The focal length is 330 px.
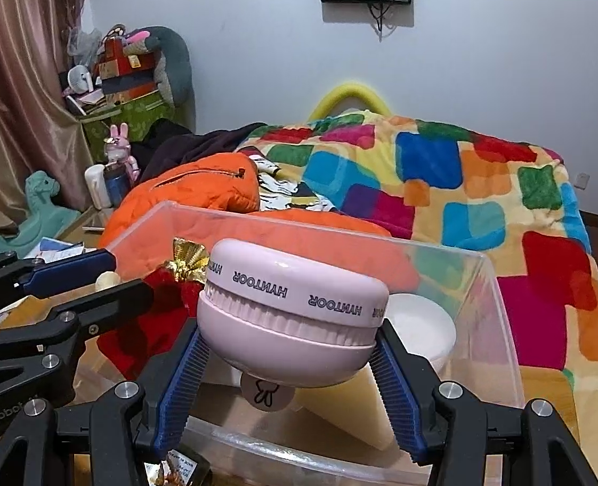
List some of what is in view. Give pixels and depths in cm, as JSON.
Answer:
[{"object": "patchwork blanket", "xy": [450, 189], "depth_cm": 60.2}, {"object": "pink round case lettered HYNTOOR", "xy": [291, 312], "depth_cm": 8.4}]

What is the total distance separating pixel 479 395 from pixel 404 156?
60.8 centimetres

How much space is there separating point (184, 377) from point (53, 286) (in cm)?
11.5

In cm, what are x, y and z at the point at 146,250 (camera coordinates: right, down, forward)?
(-11.7, 0.6, 23.4)

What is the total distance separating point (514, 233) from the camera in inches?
18.71

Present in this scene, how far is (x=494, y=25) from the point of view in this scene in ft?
3.33

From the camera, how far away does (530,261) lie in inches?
16.85

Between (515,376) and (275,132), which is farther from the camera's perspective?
(275,132)

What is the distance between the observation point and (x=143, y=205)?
384mm

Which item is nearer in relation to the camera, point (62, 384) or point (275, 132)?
point (62, 384)

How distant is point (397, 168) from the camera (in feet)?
2.22

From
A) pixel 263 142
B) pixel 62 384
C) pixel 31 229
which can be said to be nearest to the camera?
pixel 62 384

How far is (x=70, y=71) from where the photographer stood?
53.05 inches

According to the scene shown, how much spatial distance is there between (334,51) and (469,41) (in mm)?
636

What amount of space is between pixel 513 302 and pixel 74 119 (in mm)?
1963

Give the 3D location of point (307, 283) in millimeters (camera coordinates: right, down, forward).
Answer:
(2, 10, 84)

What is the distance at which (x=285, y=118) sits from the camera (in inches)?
64.37

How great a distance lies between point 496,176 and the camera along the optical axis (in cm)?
56.3
